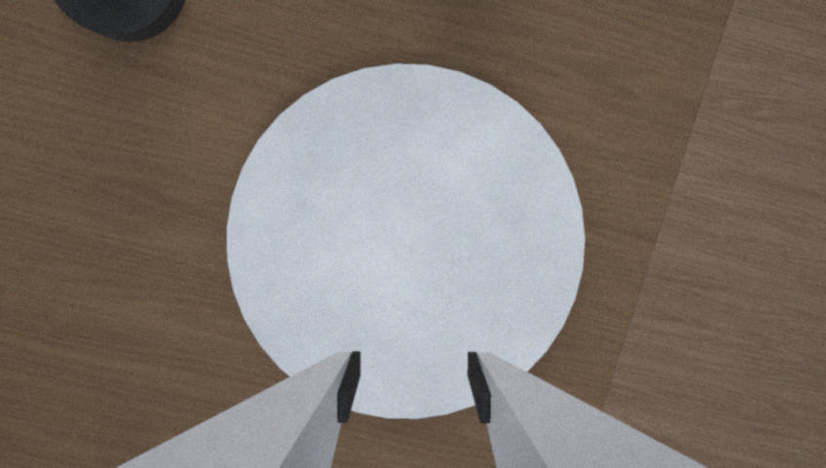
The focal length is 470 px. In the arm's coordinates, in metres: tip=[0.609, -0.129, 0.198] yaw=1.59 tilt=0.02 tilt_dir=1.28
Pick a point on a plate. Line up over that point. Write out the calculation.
Plate: at (405, 235)
Going straight down, the gripper lands at: (408, 247)
Gap right in the image ~ -0.002 m
Gap up in the image ~ 0.008 m
Image right, in the arm's axes = (cos(yaw), sin(yaw)) = (cos(1.59), sin(1.59)) = (-0.019, 1.000)
Image up, in the arm's axes = (-sin(yaw), cos(yaw)) = (-1.000, -0.019)
Move = gap right * image right + gap up * image up = -0.002 * (-0.019, 1.000) + 0.008 * (-1.000, -0.019) = (-0.008, -0.002) m
New position = tip + move = (0.609, -0.129) + (-0.008, -0.002) = (0.601, -0.131) m
Length of the move = sqrt((-0.008)**2 + (-0.002)**2) = 0.008 m
Lined up to begin with (within 0.02 m)? 0.008 < 0.02, so yes
